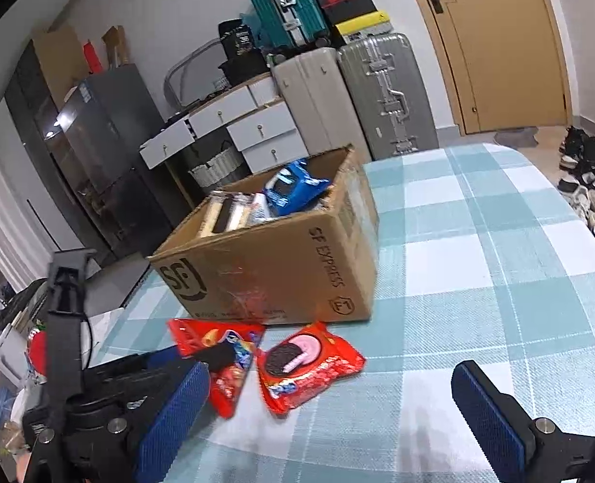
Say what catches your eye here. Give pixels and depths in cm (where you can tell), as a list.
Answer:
- loose packet (307, 367): 19.7 cm
- held packet (216, 339)
- box (278, 276): 23.9 cm

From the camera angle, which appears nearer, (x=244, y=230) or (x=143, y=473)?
(x=143, y=473)

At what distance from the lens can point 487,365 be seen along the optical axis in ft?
0.53

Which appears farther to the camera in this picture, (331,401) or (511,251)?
(511,251)

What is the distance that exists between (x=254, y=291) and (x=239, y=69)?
5.124 ft

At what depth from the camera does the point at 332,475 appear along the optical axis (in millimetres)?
145

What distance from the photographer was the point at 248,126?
153.0 cm

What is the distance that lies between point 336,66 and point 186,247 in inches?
53.73

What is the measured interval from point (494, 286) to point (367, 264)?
0.380 feet

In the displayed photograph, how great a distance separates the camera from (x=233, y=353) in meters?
0.22

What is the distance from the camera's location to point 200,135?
1.61m

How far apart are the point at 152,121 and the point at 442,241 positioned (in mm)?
2273

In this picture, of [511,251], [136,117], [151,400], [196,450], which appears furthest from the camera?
[136,117]

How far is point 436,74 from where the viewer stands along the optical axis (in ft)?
5.14

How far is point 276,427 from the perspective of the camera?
192 mm

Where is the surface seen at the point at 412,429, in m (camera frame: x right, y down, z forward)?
(0.072, 0.120, 0.151)

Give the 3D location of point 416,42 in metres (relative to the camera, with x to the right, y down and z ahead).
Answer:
(0.702, -1.318, 1.470)

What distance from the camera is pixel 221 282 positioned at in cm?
26.6
